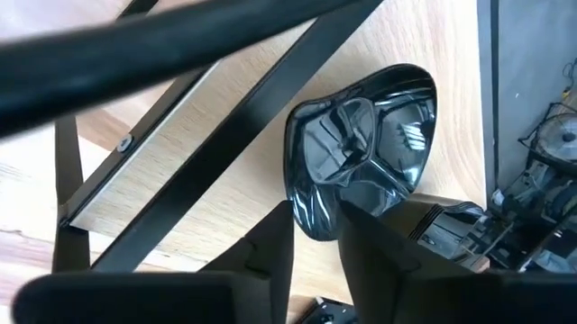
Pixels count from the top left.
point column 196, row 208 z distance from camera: 0.126 m
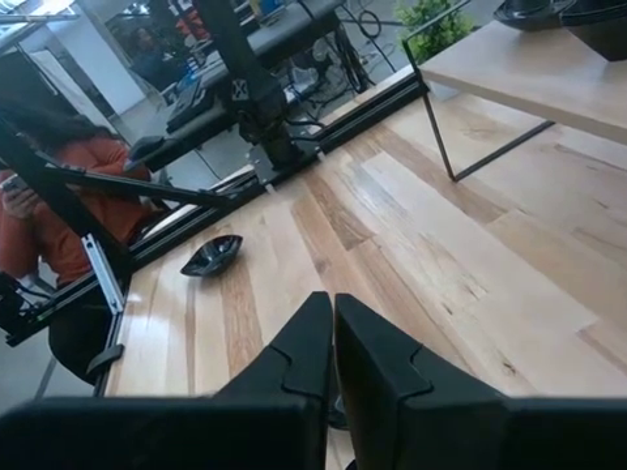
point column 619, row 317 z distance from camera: 0.311 m
